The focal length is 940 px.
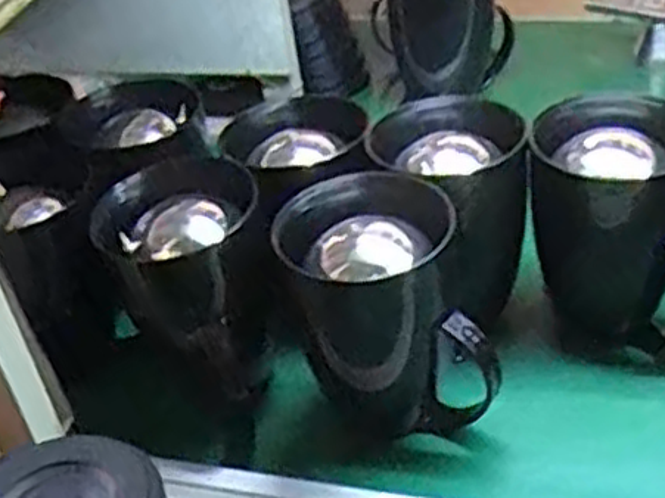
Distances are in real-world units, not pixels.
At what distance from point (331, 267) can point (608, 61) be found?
0.79m

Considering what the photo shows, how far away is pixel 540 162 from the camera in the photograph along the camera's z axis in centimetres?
73.0

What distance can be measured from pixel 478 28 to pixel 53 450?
762mm

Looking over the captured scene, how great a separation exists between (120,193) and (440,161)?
0.26m

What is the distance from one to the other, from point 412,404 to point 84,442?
0.27 metres

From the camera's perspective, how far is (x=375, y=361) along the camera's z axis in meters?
0.73

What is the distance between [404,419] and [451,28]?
550 mm

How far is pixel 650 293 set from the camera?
2.548ft

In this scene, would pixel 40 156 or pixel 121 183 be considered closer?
pixel 121 183

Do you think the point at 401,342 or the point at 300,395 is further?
the point at 300,395

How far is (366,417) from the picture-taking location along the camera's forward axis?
29.81 inches

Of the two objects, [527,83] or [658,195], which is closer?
[658,195]

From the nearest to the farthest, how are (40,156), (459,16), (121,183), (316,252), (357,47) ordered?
1. (316,252)
2. (121,183)
3. (40,156)
4. (459,16)
5. (357,47)

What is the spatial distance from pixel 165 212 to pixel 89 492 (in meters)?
0.25

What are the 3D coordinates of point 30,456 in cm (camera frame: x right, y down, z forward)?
(-18.7, 12.8, 58.8)

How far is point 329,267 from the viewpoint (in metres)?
0.68

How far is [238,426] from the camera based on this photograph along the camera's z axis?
0.84 m

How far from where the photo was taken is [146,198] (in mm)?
782

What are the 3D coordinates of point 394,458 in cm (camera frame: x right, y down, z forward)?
(4.9, 16.8, 75.3)

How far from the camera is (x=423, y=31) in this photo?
3.673 ft

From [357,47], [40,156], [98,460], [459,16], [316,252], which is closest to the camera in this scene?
[98,460]

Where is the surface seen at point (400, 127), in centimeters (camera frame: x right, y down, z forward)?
(5.7, -10.2, 79.2)

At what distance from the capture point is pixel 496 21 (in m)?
1.15
